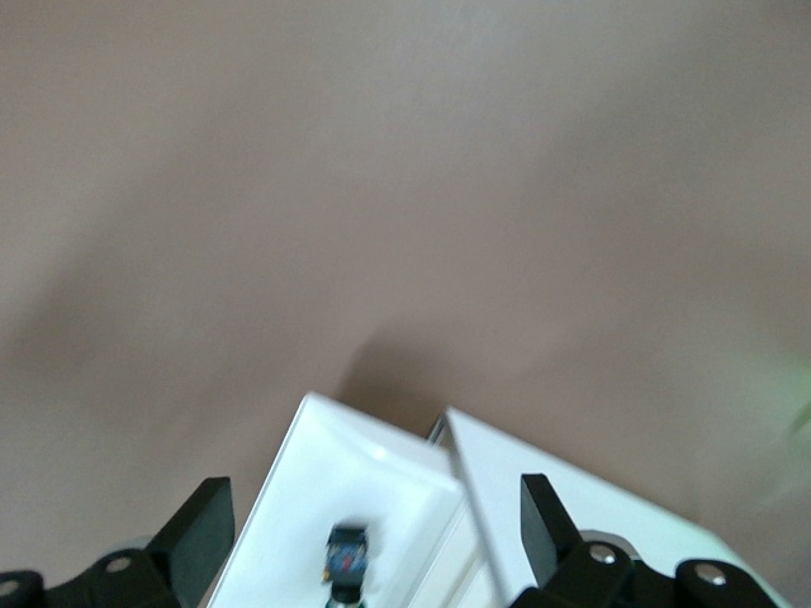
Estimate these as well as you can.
If the gripper were to line up with the button, would it shift left or right?
Answer:
left
Please say distance from gripper finger tip until the drawer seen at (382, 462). In inches, please. Number only.
Answer:
11.4
Ignoring left-right and up-down, how far ahead of the fingers along the gripper's pointing direction is the button (inches)? Number only.
Answer:
9.6
